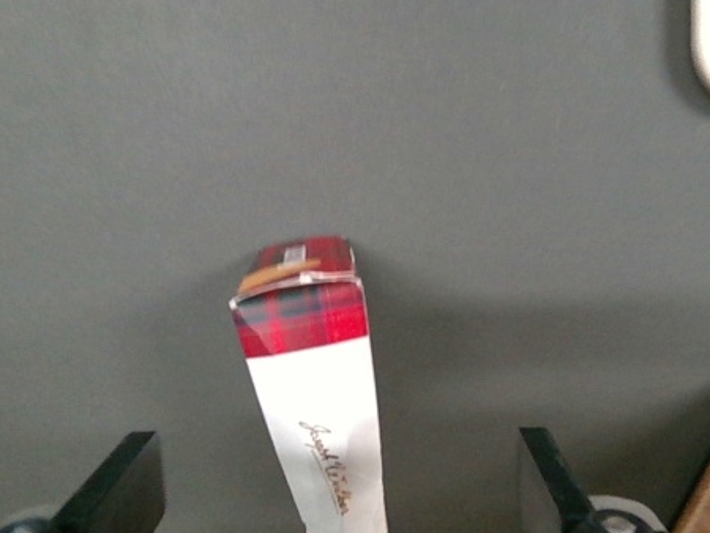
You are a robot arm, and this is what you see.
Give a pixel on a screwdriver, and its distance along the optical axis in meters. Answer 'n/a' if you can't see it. n/a
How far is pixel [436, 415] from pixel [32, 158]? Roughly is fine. About 0.22 m.
